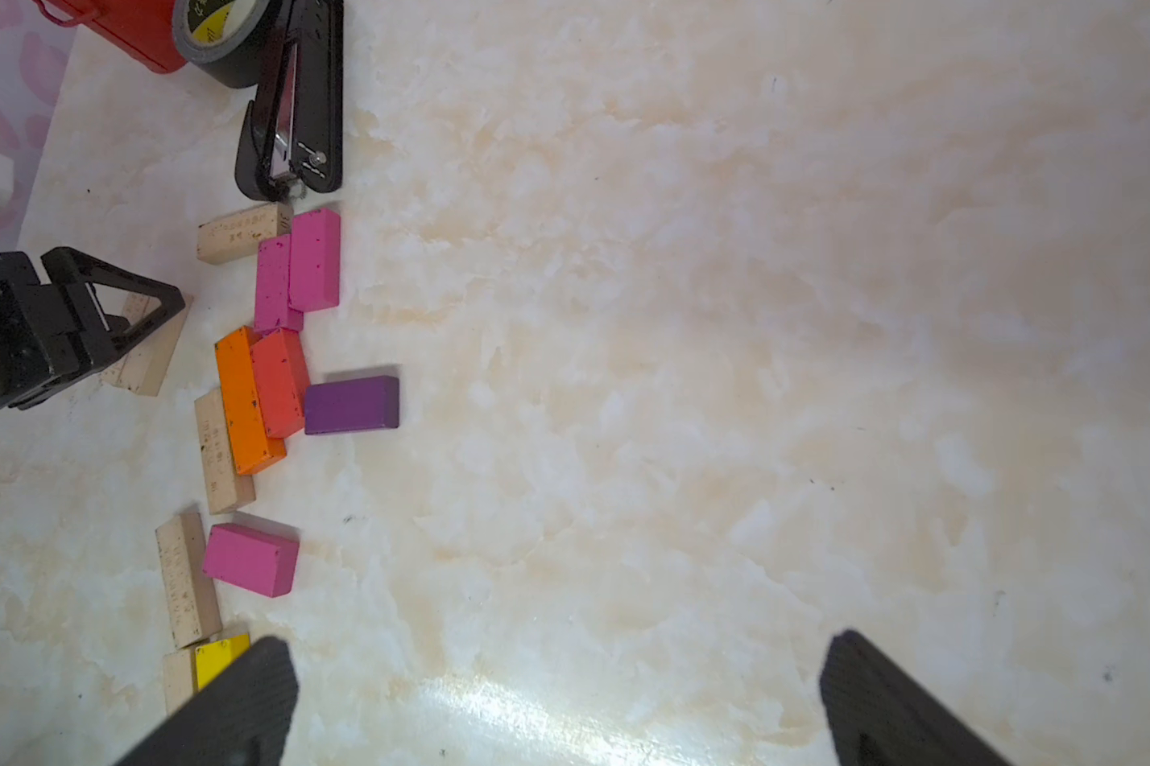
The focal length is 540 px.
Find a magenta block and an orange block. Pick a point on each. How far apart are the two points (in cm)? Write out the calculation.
Magenta block: pixel (251, 559), depth: about 33.0 cm
Orange block: pixel (257, 451), depth: about 34.3 cm
Difference in the image plane: about 5.9 cm
Depth difference = 34.3 - 33.0 = 1.3 cm
Total distance = sqrt(difference in the image plane^2 + depth difference^2) = sqrt(5.9^2 + 1.3^2) = 6.0 cm
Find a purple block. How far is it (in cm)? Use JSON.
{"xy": [348, 405], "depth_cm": 32.4}
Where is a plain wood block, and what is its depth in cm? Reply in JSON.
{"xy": [229, 237], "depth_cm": 38.2}
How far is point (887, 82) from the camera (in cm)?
26.2
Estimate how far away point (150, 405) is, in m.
0.405
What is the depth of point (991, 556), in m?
0.220
